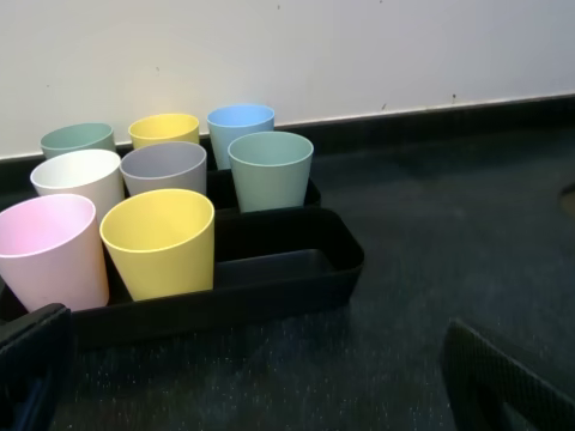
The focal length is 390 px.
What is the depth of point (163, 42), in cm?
43.1
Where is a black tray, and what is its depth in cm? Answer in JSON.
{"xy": [289, 252], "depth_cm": 35.1}
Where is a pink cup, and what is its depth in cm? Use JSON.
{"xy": [38, 240], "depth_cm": 28.2}
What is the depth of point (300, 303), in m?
0.281
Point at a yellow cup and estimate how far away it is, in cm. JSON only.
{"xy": [156, 229], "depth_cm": 28.7}
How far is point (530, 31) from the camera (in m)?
0.498
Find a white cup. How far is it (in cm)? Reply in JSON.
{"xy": [55, 174], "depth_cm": 34.9}
